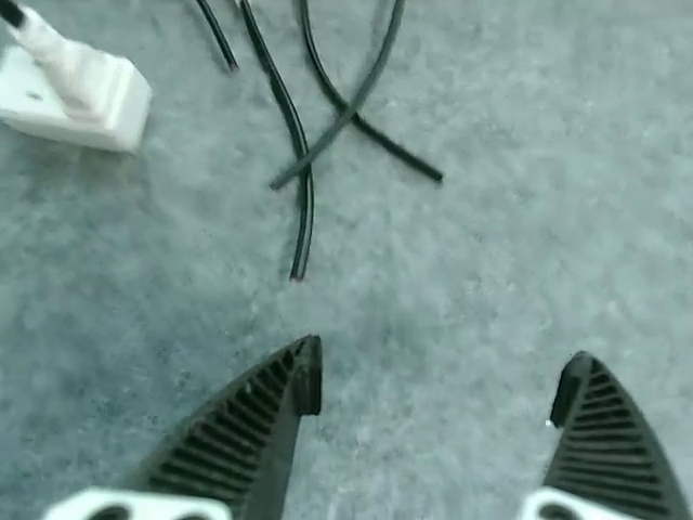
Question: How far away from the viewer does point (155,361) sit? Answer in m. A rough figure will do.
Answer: 0.16

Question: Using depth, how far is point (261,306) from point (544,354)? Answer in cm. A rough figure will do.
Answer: 10

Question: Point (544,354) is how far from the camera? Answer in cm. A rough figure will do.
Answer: 17

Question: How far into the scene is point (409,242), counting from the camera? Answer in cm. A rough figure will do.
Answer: 18

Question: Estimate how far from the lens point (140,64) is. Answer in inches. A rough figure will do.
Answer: 8

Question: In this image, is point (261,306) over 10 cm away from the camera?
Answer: yes

